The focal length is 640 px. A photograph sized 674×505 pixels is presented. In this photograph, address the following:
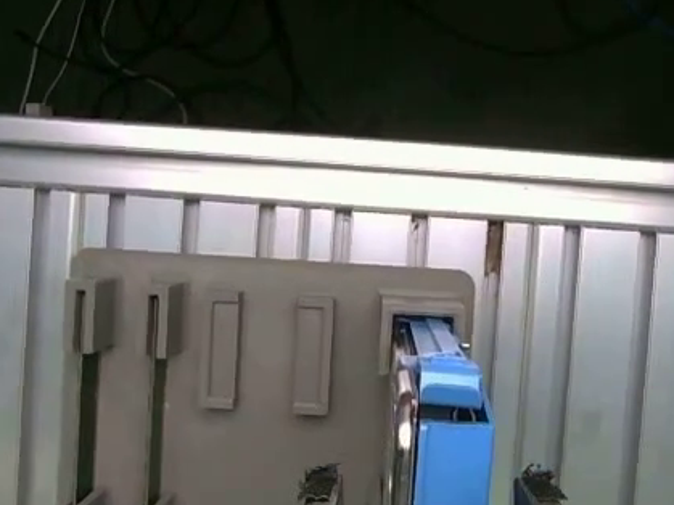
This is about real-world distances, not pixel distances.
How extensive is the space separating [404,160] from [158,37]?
99.6cm

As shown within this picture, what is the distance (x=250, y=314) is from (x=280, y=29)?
0.944 metres

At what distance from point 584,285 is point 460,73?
0.887 m

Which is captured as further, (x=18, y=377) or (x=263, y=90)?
(x=263, y=90)

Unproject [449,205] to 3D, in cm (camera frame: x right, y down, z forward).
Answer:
(5.9, -2.5, 32.8)

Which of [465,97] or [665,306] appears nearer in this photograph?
[665,306]

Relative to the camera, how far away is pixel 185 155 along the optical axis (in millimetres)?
337

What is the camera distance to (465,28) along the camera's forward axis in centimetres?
113.2

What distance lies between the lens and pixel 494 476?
331 mm

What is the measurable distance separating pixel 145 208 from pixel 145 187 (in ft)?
0.036

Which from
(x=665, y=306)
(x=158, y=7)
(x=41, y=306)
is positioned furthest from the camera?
(x=158, y=7)

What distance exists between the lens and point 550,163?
1.056 ft

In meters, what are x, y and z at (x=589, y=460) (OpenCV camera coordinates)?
(0.133, 0.109, 0.327)

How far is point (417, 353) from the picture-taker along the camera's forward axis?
0.686 ft

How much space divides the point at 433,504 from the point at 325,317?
15.0cm

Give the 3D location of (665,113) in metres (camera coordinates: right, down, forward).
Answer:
(0.599, -0.254, 1.113)

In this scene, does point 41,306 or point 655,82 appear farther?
point 655,82

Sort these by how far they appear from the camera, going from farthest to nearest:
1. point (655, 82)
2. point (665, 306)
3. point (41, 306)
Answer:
point (655, 82) → point (41, 306) → point (665, 306)

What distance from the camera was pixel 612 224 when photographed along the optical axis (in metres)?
0.322

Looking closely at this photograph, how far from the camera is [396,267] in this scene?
0.324m

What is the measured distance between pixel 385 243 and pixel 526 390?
0.107 metres

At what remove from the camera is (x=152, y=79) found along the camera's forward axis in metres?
1.190

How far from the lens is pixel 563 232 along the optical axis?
32.5cm
